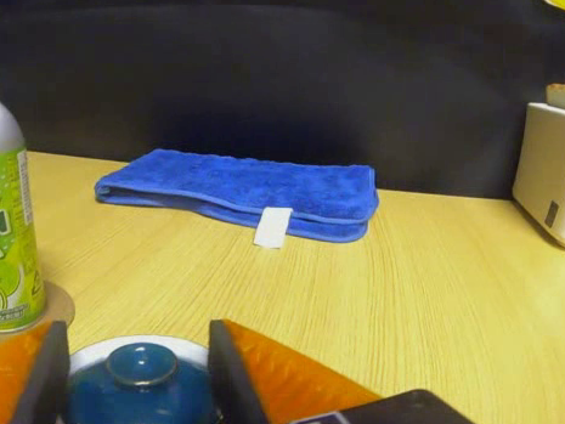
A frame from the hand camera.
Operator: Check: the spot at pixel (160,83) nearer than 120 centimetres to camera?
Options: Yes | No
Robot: Yes
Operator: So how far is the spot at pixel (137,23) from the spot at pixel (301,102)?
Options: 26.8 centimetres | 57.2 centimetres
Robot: 26.8 centimetres
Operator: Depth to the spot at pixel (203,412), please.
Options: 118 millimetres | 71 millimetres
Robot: 118 millimetres
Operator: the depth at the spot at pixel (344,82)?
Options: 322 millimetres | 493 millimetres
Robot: 493 millimetres
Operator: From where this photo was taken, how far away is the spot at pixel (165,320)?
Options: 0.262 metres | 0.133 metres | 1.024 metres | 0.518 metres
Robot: 0.262 metres
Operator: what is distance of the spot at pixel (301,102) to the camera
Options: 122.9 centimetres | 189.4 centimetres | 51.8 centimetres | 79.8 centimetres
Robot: 51.8 centimetres
